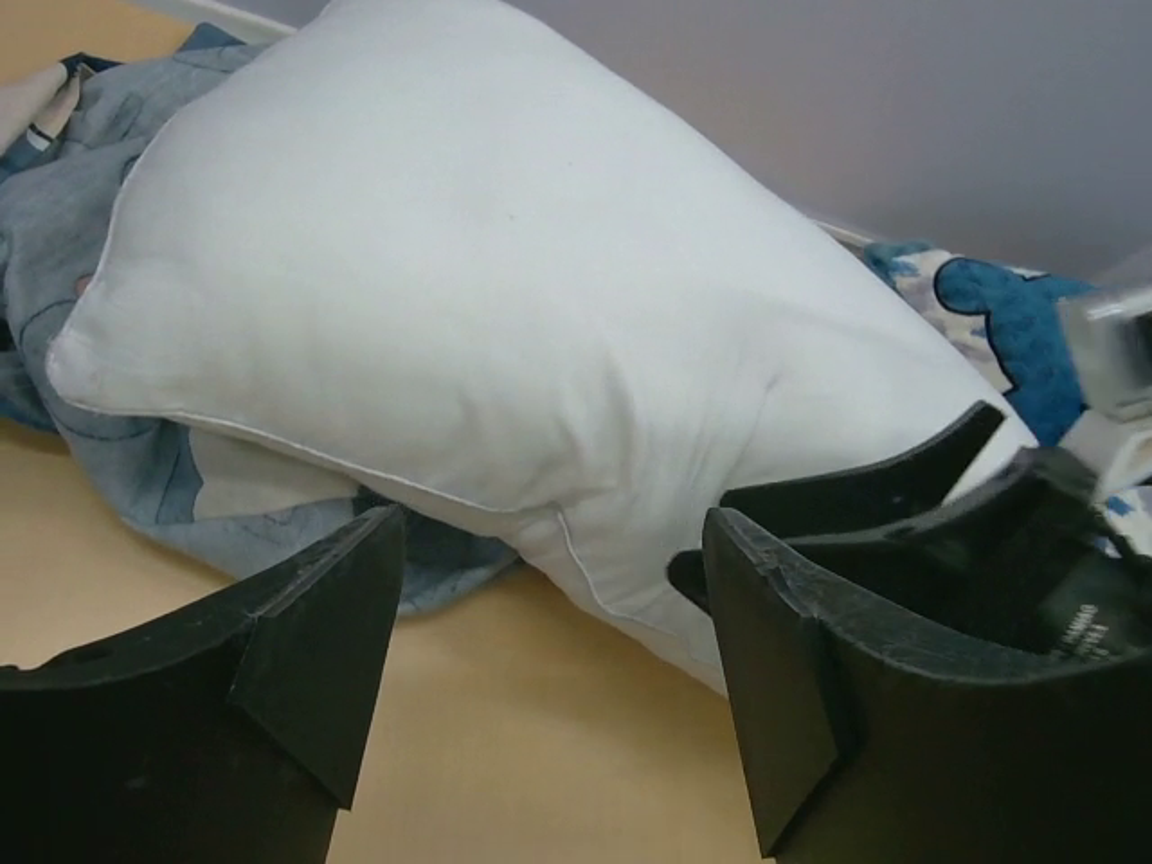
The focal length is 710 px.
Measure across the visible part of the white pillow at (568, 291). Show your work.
Physical size ≈ 23.3 cm
Edge pixels: (463, 528), (652, 102)
Size in pixels = √((652 − 463)² + (528 − 102)²) = 466 px
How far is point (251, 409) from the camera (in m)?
0.291
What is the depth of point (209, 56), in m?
0.437
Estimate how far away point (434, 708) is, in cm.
39.4
